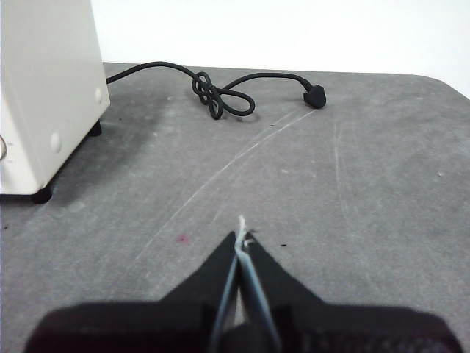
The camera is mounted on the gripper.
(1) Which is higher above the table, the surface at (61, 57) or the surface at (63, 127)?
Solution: The surface at (61, 57).
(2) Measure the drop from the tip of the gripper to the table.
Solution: 110 millimeters.
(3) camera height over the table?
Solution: 205 millimeters.
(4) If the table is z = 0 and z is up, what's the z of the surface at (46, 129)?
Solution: 72 millimeters.
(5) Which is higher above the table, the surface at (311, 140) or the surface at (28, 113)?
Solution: The surface at (28, 113).
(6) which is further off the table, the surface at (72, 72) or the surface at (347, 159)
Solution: The surface at (72, 72).
